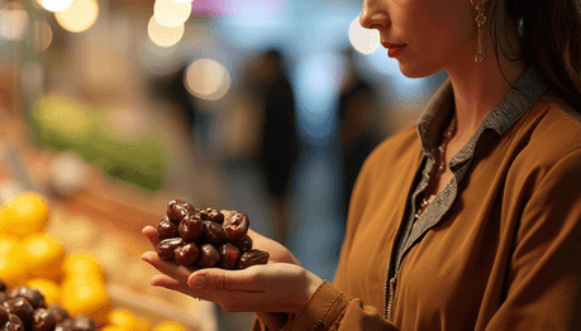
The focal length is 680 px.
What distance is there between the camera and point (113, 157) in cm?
518

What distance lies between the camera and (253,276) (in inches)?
48.7

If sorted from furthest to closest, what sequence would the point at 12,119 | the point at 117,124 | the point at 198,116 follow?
the point at 198,116 → the point at 117,124 → the point at 12,119

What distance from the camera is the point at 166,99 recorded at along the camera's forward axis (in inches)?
384

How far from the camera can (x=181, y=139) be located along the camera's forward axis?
26.7 feet

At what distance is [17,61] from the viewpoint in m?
5.32

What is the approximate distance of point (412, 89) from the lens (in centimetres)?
1894

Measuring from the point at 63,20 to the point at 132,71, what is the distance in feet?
26.4

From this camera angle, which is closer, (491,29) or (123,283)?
(491,29)

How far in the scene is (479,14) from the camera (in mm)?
1406

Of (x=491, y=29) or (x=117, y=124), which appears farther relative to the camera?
(x=117, y=124)

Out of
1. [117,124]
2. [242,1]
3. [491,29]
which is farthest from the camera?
[242,1]

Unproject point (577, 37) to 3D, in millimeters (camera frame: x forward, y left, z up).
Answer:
(1435, -592, 267)

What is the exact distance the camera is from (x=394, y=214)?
5.19 ft

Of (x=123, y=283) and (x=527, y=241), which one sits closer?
(x=527, y=241)

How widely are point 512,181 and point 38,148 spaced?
471 centimetres

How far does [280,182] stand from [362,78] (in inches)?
55.6

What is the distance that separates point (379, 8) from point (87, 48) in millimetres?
13056

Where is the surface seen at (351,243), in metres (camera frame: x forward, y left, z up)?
(1.79, -0.15, -0.20)

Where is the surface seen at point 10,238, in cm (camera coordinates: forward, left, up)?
(232, 97, -25)

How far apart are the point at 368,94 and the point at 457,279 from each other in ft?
17.9

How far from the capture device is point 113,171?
5121mm

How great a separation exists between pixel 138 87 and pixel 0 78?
6219mm
